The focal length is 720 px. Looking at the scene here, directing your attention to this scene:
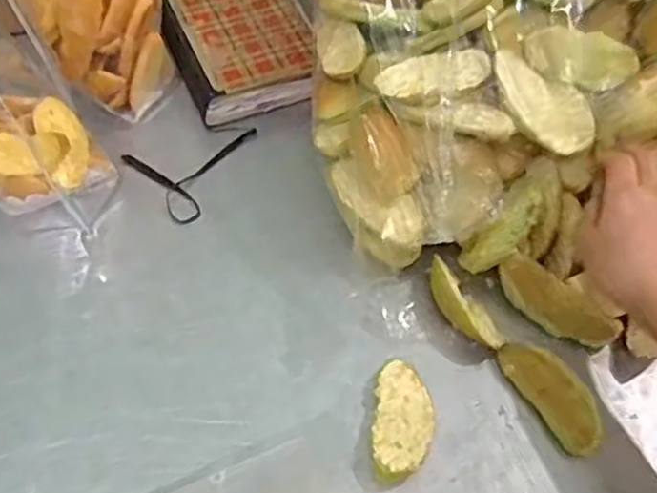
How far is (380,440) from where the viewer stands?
49.5 cm

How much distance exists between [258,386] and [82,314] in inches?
6.21

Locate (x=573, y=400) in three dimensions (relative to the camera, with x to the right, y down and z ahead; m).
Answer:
(0.170, 0.108, 0.518)

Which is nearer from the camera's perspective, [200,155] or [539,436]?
[539,436]

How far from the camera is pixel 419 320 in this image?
1.850 ft

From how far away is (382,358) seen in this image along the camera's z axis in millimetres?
539

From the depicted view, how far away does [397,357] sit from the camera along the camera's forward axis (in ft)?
1.765

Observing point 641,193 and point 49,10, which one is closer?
point 641,193

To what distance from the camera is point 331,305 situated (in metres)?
0.563

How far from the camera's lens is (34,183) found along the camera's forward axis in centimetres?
57.1

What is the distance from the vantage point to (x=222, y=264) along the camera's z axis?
23.32 inches

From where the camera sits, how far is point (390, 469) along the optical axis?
48.0 centimetres

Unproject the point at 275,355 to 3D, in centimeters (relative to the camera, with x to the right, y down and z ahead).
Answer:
(-4.1, 8.3, 54.7)

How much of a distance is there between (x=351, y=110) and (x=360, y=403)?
0.732ft

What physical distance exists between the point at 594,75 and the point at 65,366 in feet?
1.525

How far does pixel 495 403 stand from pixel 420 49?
274 millimetres

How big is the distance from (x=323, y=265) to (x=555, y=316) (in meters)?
0.180

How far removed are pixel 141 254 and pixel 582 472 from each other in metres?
0.374

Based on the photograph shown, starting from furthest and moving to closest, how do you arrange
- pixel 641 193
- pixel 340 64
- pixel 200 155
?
pixel 200 155, pixel 340 64, pixel 641 193

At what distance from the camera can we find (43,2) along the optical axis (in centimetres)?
56.8

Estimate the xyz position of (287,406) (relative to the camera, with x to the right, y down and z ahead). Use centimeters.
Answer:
(-3.0, 11.7, 52.2)

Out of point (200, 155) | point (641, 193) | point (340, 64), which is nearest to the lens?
point (641, 193)

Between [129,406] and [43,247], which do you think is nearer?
[129,406]
